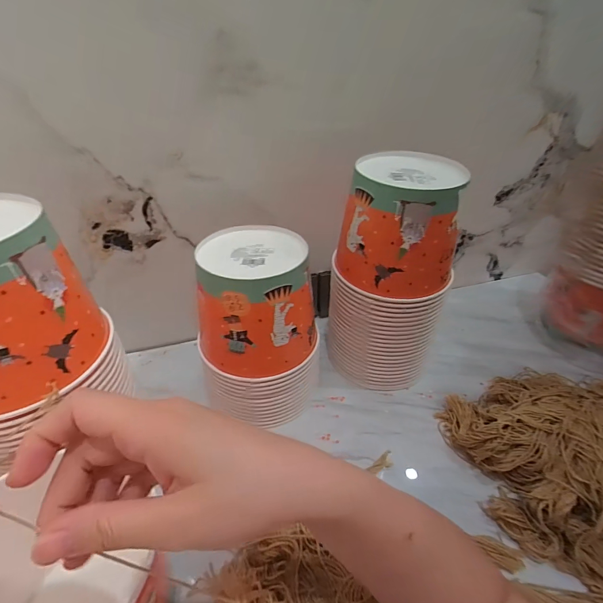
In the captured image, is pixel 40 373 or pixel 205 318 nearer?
pixel 40 373

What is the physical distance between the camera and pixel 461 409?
482 millimetres

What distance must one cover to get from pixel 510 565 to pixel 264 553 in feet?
0.796

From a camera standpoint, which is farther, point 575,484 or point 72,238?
point 72,238

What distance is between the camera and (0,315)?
0.867 ft

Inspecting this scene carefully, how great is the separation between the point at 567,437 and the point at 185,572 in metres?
0.427

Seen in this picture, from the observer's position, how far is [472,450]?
432 millimetres

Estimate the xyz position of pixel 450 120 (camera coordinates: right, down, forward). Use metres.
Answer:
(0.252, -0.306, 0.607)

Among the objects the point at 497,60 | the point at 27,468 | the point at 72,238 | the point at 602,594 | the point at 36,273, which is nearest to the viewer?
the point at 27,468

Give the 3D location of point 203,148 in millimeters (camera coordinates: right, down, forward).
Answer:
(-127, -198, 463)

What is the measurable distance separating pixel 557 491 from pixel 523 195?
52.0 centimetres

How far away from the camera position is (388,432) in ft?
1.574

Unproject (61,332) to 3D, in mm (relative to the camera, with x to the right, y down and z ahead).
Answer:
(-204, 27, 304)

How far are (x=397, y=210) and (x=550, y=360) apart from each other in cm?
41.9

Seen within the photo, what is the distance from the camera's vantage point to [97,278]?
508mm

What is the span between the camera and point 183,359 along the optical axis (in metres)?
0.597

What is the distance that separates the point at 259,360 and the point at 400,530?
0.767 ft

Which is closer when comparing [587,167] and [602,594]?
[602,594]

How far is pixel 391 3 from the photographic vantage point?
0.670 meters

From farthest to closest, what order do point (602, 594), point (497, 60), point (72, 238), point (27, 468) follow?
point (497, 60), point (72, 238), point (602, 594), point (27, 468)

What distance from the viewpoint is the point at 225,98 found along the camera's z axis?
1.425ft

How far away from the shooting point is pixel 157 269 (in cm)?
52.5

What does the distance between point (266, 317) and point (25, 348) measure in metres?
0.211
